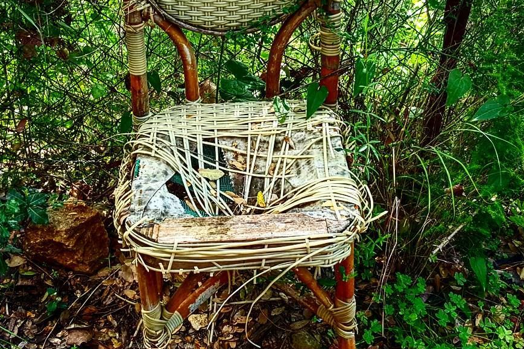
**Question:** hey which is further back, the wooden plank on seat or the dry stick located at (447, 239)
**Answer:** the dry stick

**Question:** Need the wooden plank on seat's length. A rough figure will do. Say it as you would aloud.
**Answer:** twenty-seven centimetres

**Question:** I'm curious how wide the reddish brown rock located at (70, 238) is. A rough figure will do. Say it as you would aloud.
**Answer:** seventeen centimetres

